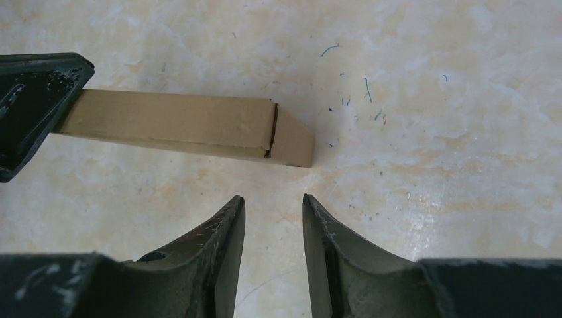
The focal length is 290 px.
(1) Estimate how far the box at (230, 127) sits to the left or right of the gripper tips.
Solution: Left: 22 mm.
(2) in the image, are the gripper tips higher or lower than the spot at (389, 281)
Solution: Higher.
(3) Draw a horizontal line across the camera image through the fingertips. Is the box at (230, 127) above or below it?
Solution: Above.
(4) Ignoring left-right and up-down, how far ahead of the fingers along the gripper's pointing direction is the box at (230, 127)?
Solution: Approximately 30 mm.
